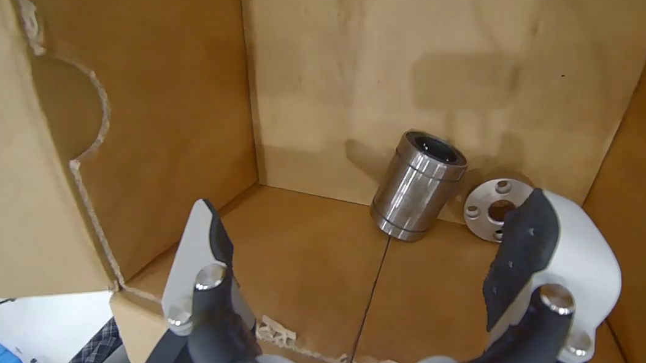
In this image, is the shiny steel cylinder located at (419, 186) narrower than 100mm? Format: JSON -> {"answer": true}
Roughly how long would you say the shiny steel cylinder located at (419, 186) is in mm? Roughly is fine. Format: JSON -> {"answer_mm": 83}
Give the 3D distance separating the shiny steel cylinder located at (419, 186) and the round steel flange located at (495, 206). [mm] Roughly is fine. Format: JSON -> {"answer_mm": 72}
